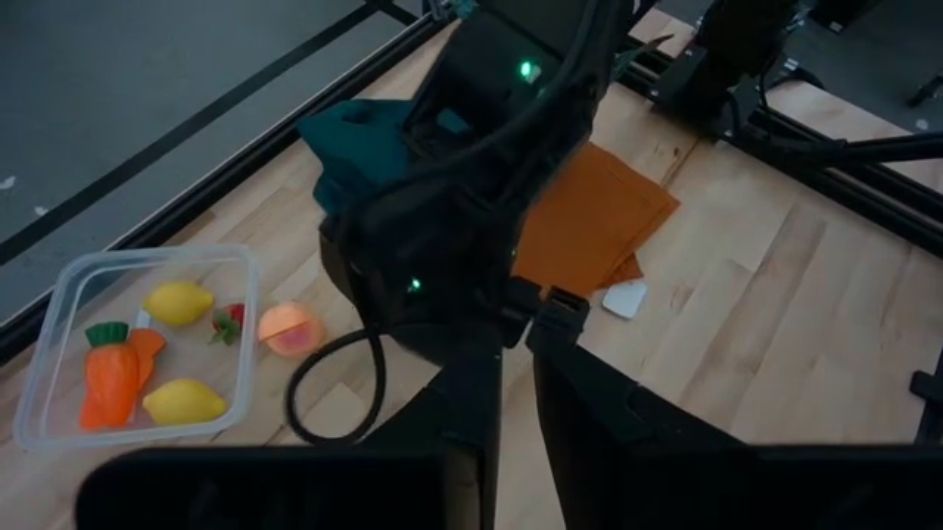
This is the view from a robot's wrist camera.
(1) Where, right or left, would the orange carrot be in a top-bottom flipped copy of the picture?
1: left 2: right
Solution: 1
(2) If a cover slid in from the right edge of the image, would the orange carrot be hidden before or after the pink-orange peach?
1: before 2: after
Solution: 2
